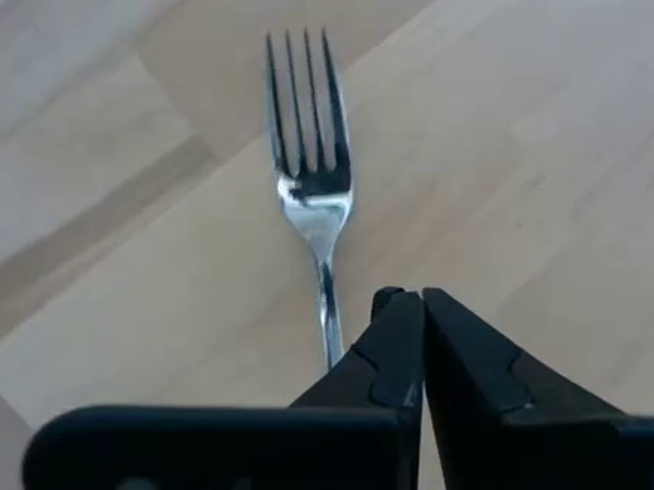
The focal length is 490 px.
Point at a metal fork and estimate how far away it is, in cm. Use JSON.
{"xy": [310, 176], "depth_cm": 15.3}
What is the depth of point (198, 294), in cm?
15.5
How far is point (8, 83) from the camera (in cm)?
14.5
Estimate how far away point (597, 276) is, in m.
0.163
